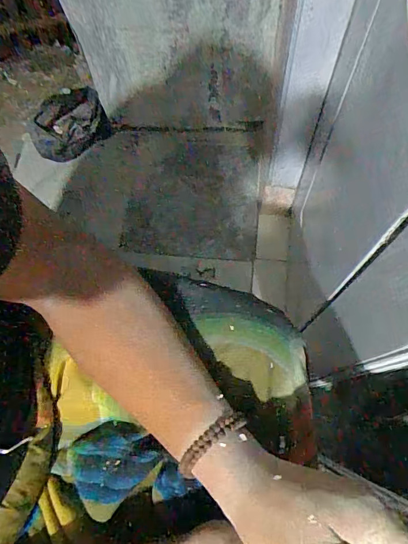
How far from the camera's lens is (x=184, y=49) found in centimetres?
106.6

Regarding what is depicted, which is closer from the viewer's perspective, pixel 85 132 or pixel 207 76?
pixel 207 76

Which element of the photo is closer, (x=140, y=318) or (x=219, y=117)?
(x=140, y=318)

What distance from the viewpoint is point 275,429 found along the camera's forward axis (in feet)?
1.030

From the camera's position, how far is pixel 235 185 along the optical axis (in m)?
1.251

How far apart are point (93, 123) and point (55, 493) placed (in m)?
1.255

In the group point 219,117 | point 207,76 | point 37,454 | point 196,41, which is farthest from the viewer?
point 219,117

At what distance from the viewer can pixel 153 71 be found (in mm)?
1170

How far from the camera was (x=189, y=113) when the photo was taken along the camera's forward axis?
4.204 feet

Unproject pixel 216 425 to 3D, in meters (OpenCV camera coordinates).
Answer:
(0.008, 0.103, 0.254)

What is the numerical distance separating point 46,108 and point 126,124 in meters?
0.304

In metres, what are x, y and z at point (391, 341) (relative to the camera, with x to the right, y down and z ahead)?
(0.152, 0.057, 0.308)

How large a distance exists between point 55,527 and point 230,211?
94.6 cm

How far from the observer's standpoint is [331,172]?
93.5cm

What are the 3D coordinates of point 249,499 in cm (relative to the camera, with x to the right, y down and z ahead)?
(2.7, 13.8, 23.0)

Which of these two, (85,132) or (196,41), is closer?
(196,41)

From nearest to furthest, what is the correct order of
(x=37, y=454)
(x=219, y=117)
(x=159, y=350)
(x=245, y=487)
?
(x=245, y=487) < (x=159, y=350) < (x=37, y=454) < (x=219, y=117)

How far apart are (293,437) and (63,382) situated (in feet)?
0.732

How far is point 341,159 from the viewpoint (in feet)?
2.981

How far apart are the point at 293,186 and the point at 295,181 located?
2.2 centimetres

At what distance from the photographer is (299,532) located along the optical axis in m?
0.207

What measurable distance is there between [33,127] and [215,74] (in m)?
0.703

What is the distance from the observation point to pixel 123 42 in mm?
1105
